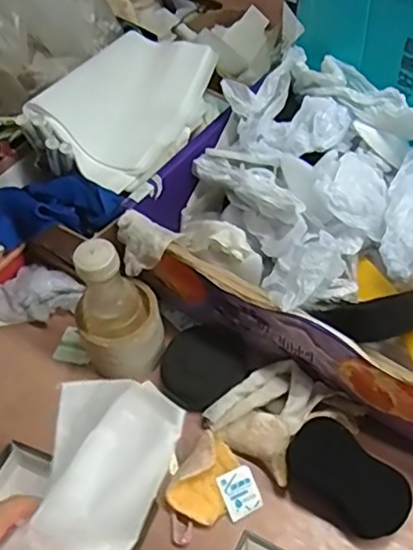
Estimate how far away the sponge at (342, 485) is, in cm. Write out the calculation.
Edges: (291, 440), (401, 526)
Physical size ≈ 13.7 cm
Size in pixels = √((401 - 291)² + (526 - 440)²) = 140 px
Focal length ≈ 620 px
Depth = focal length × physical size / size in pixels = 620 × 13.7 / 140 = 60.7 cm
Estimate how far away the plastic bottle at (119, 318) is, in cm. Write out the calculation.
Edges: (98, 237), (134, 379)
Physical size ≈ 15.2 cm
Size in pixels = √((134 - 98)² + (379 - 237)²) = 146 px
Depth = focal length × physical size / size in pixels = 620 × 15.2 / 146 = 64.5 cm
